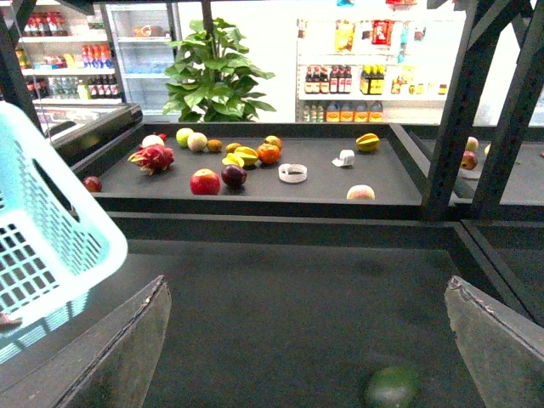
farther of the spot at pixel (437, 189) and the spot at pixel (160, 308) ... The spot at pixel (437, 189)
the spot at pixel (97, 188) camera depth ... 108.0 centimeters
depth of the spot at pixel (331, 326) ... 64.0 centimeters
